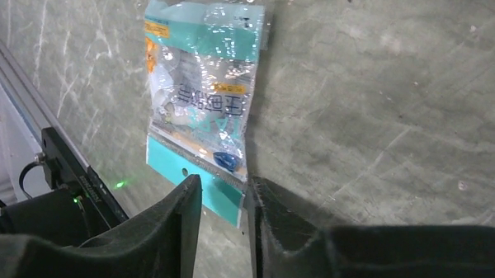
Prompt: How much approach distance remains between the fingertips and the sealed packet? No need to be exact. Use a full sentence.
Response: Along the gripper's pointing direction, the sealed packet lies ahead of the fingertips by 3 centimeters.

